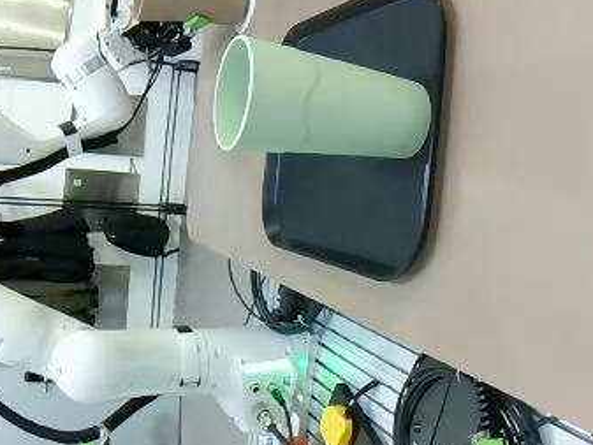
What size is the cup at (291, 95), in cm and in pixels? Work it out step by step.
Real size ≈ 17.3 cm
Endpoints: (216, 92), (430, 101)
Size in pixels = √((430 − 216)² + (101 − 92)²) = 214 px
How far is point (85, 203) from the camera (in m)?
4.22
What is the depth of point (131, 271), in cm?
446.0
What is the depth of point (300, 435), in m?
0.99
